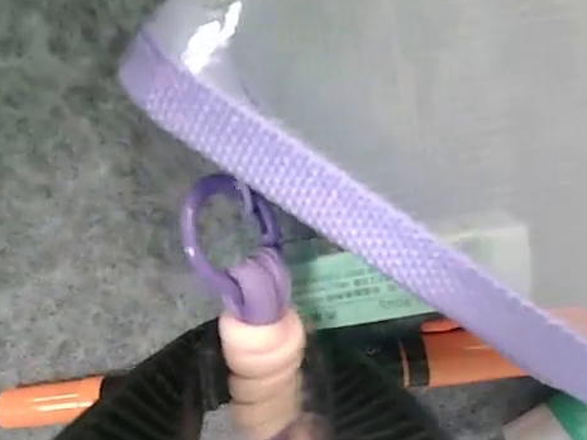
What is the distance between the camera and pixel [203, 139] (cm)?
8.4 cm
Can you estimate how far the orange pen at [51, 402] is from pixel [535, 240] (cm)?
11.7 cm
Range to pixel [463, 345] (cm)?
12.7 cm
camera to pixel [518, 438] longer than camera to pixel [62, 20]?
yes
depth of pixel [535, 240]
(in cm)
13.0 cm
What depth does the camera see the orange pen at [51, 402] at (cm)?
13.0 cm
